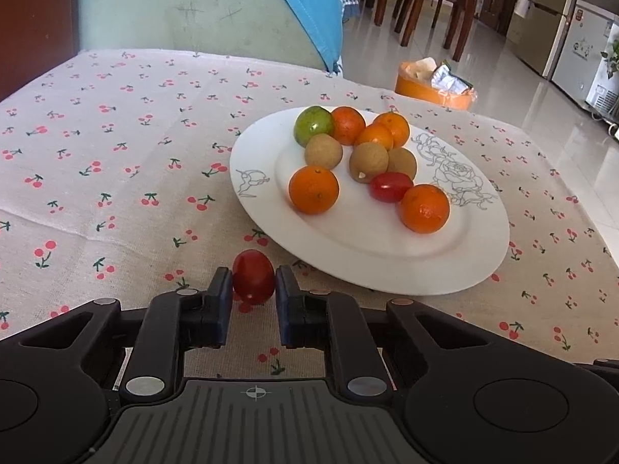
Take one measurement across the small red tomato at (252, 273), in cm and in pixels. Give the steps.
Actual span ≈ 2.3 cm
Endpoints: (250, 249), (256, 305)
Apparent span = √((256 - 250)² + (305 - 249)²) = 56 px
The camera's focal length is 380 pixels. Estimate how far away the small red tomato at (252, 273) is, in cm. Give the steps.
Distance = focal length × actual span / apparent span = 380 × 2.3 / 56 = 15.6 cm
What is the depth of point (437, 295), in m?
0.191
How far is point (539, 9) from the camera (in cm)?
230.1
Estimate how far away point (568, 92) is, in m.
2.016
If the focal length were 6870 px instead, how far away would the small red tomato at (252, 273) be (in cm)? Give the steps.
Distance = focal length × actual span / apparent span = 6870 × 2.3 / 56 = 282.2 cm
